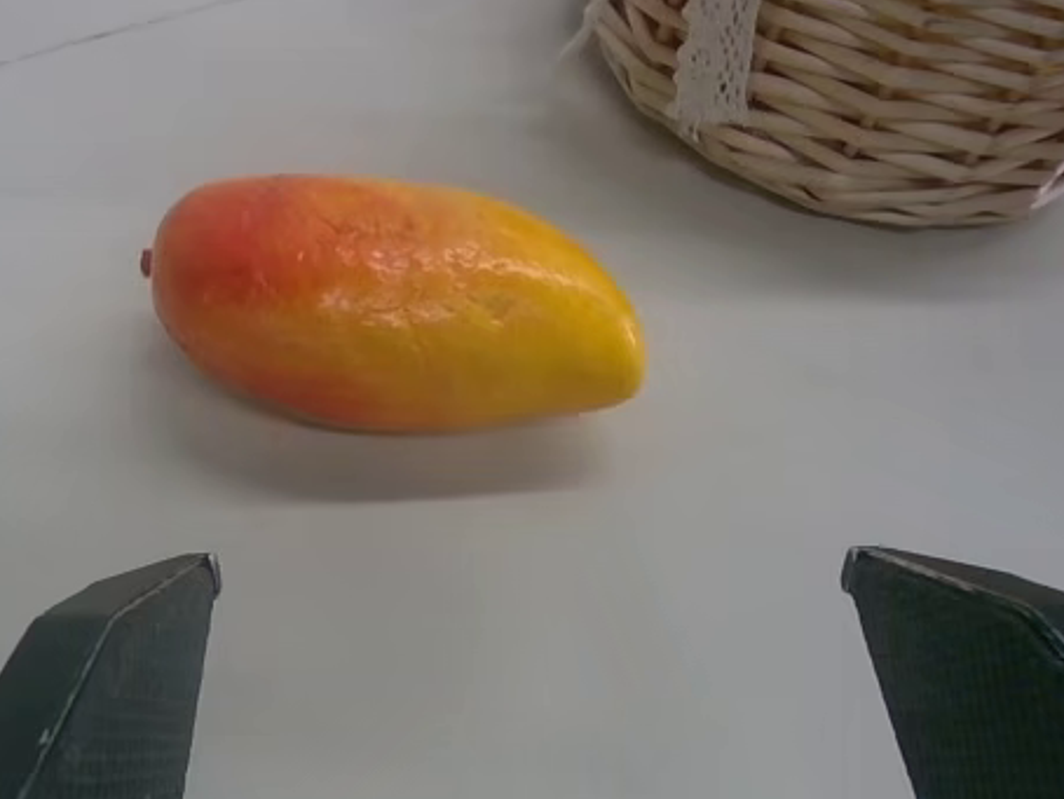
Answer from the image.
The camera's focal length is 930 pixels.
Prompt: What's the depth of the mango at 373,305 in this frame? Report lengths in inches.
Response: 7.5 in

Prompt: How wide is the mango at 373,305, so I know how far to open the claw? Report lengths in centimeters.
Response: 5.5 cm

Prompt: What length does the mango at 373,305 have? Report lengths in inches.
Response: 4.2 in

